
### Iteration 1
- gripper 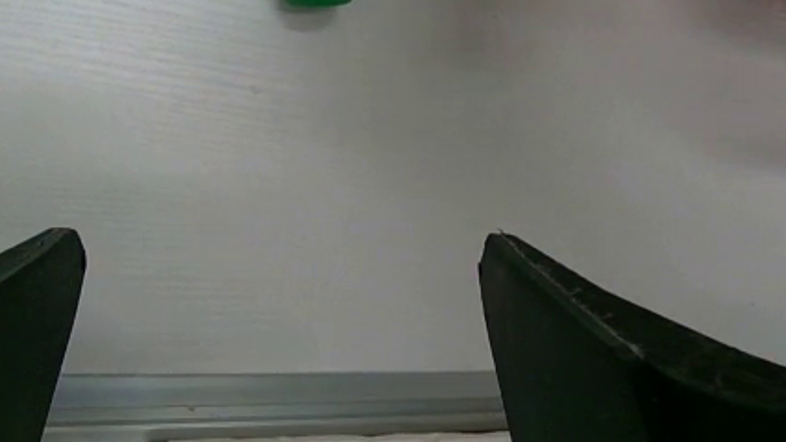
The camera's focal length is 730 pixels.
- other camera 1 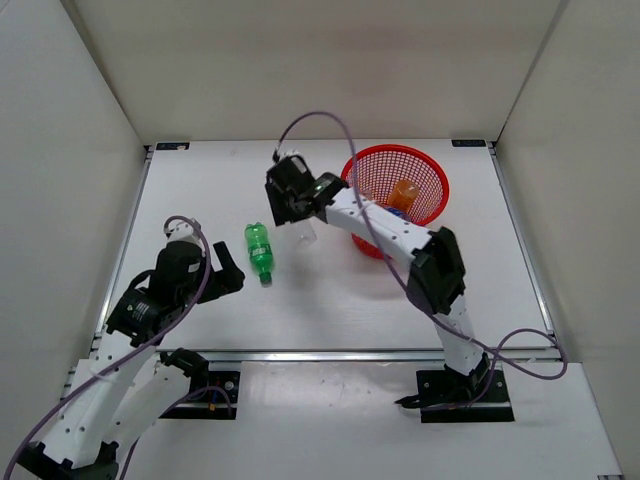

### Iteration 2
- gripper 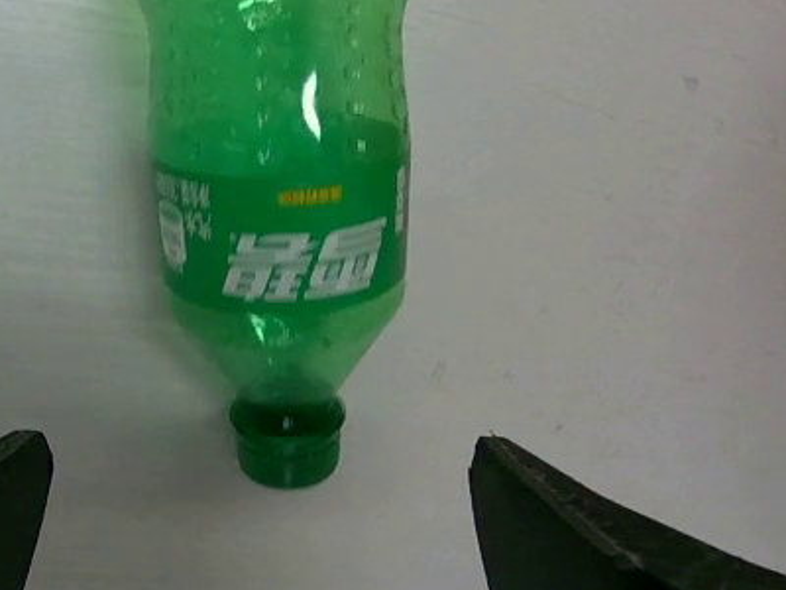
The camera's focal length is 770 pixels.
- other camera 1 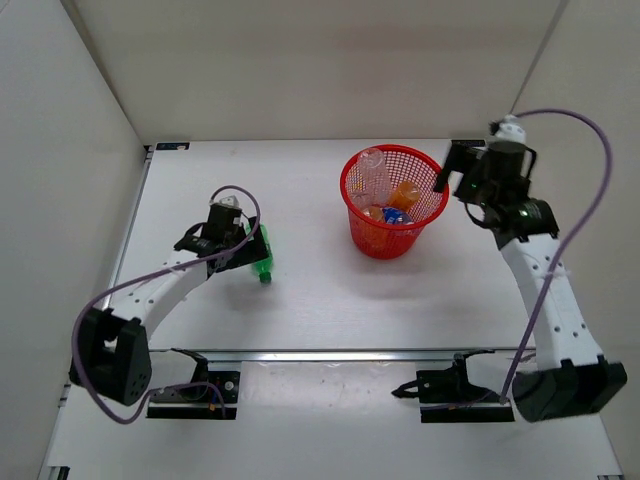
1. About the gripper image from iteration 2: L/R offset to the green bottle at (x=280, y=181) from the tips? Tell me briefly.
Should be 0.004m right.
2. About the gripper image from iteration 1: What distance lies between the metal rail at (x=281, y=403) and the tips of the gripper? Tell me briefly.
roughly 0.223m
